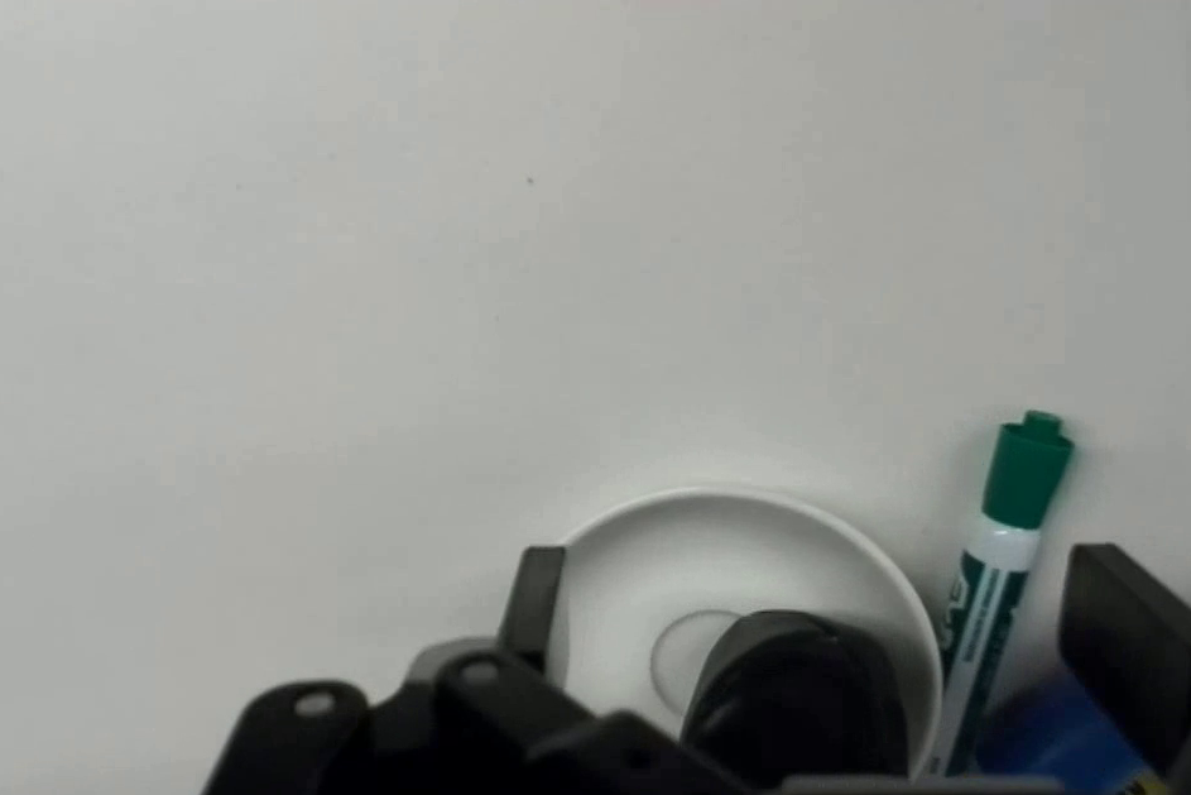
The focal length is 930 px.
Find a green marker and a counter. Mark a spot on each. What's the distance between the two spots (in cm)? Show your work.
Green marker: at (984, 607), depth ≈ 23.8 cm
Counter: at (211, 316), depth ≈ 25.3 cm
Offset in the image plane ≈ 21.9 cm
Depth offset = 25.3 − 23.8 = 1.5 cm
Total distance = √(offset in the image plane² + depth offset²) = √(21.9² + 1.5²) = 22.0 cm
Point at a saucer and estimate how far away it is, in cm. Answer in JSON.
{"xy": [615, 595], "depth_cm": 25.6}
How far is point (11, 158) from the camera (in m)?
0.245
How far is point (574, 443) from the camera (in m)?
0.252
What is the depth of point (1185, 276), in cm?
22.2
